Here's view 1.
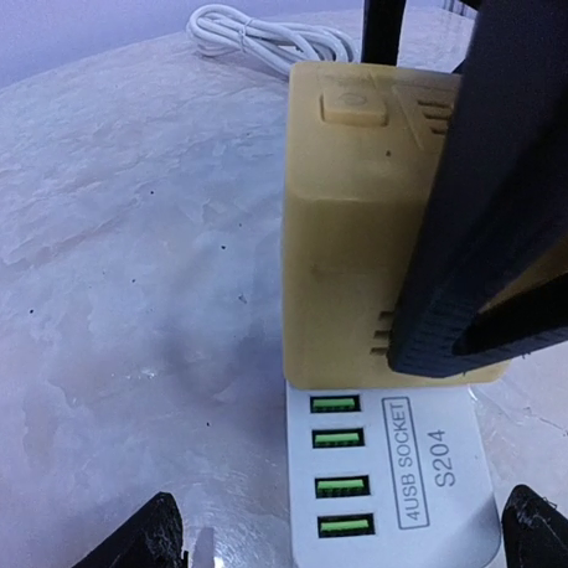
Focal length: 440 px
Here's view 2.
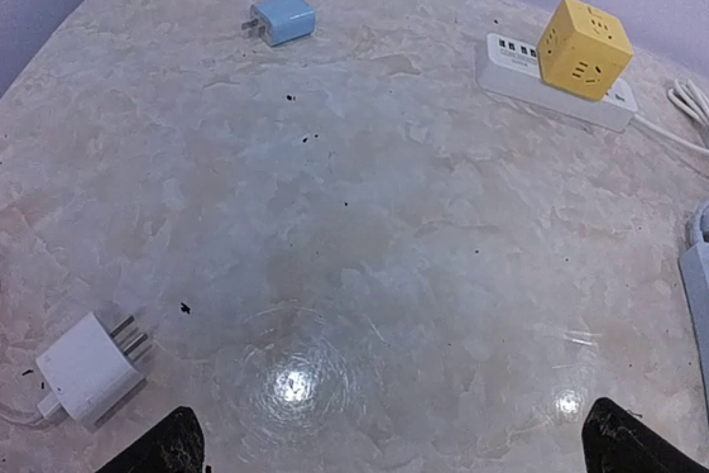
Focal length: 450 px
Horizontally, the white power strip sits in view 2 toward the right.
